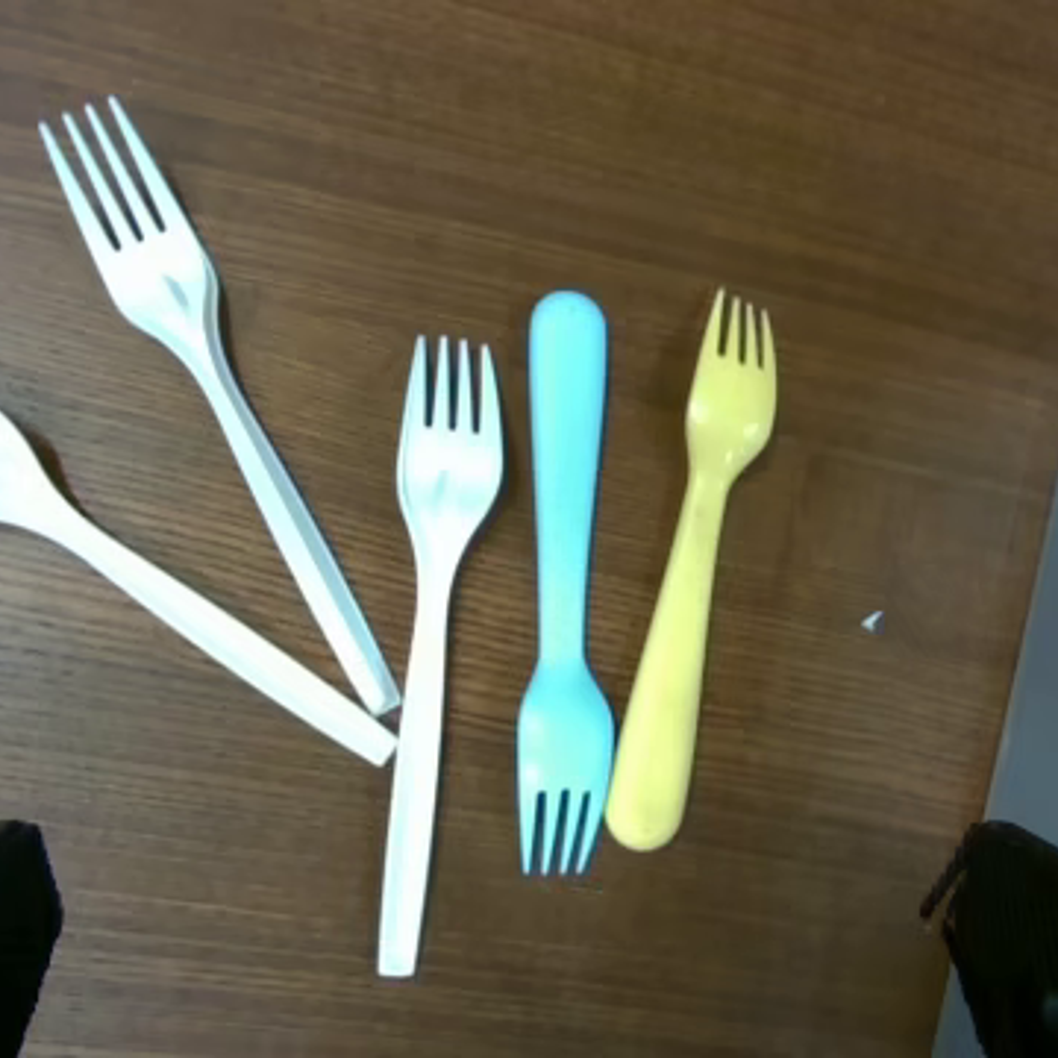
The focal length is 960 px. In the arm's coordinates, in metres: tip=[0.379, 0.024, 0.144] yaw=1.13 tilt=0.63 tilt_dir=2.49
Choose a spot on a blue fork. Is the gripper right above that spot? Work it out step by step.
Blue fork: at (562, 733)
Where the gripper would land: (412, 757)
Offset right in the image ≈ 0.038 m
Offset up in the image ≈ 0.006 m
Image right, in the arm's axes = (cos(yaw), sin(yaw)) = (cos(1.13), sin(1.13)) = (0.427, 0.904)
Image up, in the arm's axes = (-sin(yaw), cos(yaw)) = (-0.904, 0.427)
Move = offset right × image right + offset up × image up = 0.038 × (0.427, 0.904) + 0.006 × (-0.904, 0.427) = (0.011, 0.037) m
New position = tip + move = (0.379, 0.024) + (0.011, 0.037) = (0.390, 0.061) m
Length of the move = √(0.011² + 0.037²) = 0.039 m
Lined up (within 0.02 m)? 0.039 ≥ 0.02, so no
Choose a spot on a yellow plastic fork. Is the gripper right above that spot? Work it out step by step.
Yellow plastic fork: at (733, 383)
Where the gripper would land: (412, 757)
Offset right in the image ≈ 0.087 m
Offset up in the image ≈ 0.102 m
Image right, in the arm's axes = (cos(yaw), sin(yaw)) = (cos(1.13), sin(1.13)) = (0.427, 0.904)
Image up, in the arm's axes = (-sin(yaw), cos(yaw)) = (-0.904, 0.427)
Move = offset right × image right + offset up × image up = 0.087 × (0.427, 0.904) + 0.102 × (-0.904, 0.427) = (-0.055, 0.122) m
New position = tip + move = (0.379, 0.024) + (-0.055, 0.122) = (0.324, 0.146) m
Length of the move = √((-0.055)² + 0.122²) = 0.134 m
Lined up (within 0.02 m)? 0.134 ≥ 0.02, so no
